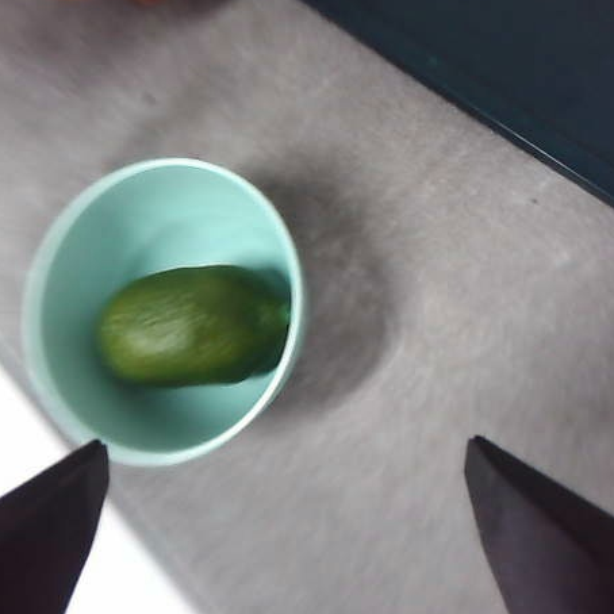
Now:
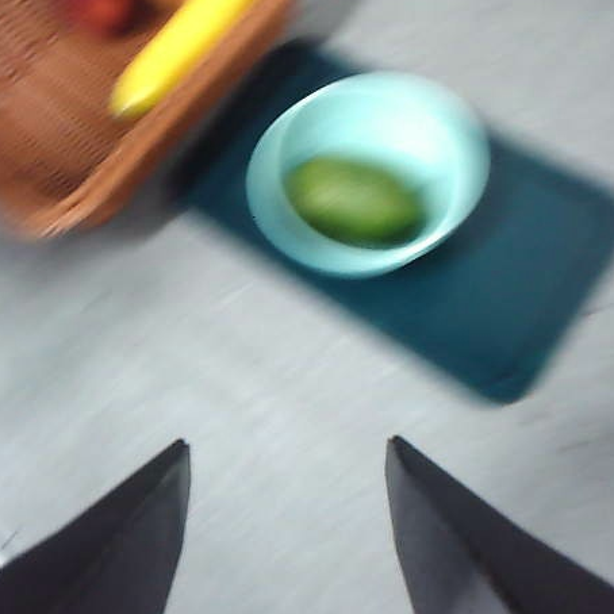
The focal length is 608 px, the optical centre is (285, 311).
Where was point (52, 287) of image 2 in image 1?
[94, 88]
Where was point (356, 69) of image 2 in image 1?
out of view
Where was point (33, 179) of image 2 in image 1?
out of view
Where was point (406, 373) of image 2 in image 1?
[558, 199]
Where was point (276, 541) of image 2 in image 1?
[356, 412]
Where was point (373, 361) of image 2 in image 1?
[510, 181]
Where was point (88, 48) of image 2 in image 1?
out of view
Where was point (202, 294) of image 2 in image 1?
[274, 90]
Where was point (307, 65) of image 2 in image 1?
out of view
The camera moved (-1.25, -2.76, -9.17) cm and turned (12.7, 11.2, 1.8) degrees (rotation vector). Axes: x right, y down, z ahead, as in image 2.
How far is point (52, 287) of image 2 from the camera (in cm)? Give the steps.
Match in image 1: (94, 88)
Lens distortion: small
Without the rotation = (94, 88) rotated by (-12.7, -11.2, -1.8) degrees = (-37, 228)
Shift in x = -37 − 52 = -89 px
Pixels from centre = -37 − 285 = -322 px
Depth = (focal length × move right − pixels from centre × move ahead) ÷ shift = (608 × (-1.25) − (-322) × (-9.17)) ÷ (-89) = (-760 − 2952.74) ÷ (-89) = -3712.74 ÷ (-89) = 41.7 cm
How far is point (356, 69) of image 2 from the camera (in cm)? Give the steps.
Match in image 1: out of view, so can't triangulate
Depth by eye ≈ 43.5 cm
